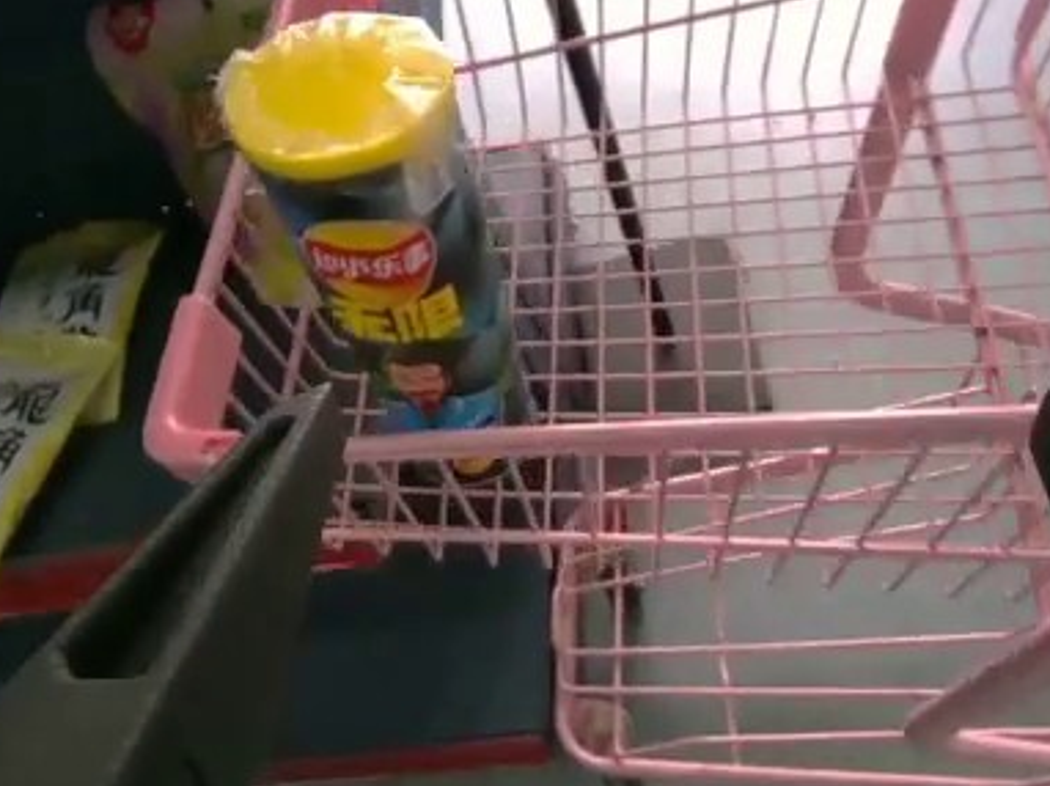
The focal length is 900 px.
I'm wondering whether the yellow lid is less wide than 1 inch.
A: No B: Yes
A
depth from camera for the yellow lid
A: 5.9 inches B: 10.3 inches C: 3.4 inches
B
